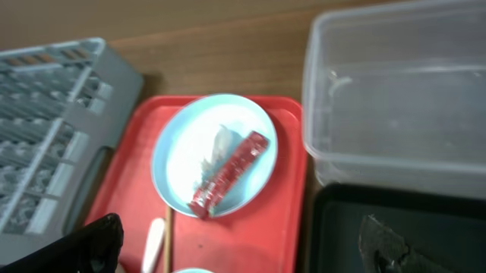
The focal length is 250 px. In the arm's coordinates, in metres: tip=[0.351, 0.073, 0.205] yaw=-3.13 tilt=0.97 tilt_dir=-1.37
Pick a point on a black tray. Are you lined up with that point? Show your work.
Black tray: at (439, 222)
Going straight down, the gripper lands at: (291, 257)
Gap right in the picture: about 0.149 m
Gap up in the picture: about 0.030 m
Picture right, in the arm's axes = (cos(yaw), sin(yaw)) = (cos(-3.13), sin(-3.13)) = (-1.000, -0.012)
Picture up, in the arm's axes = (-sin(yaw), cos(yaw)) = (0.012, -1.000)
Move = gap right * picture right + gap up * picture up = 0.149 * (-1.000, -0.012) + 0.030 * (0.012, -1.000) = (-0.149, -0.032) m
Target = tip + move = (0.351, 0.073) + (-0.149, -0.032) = (0.202, 0.041) m
Distance to move = sqrt((-0.149)^2 + (-0.032)^2) = 0.152 m
Lined up (within 0.02 m)? 0.152 >= 0.02, so no
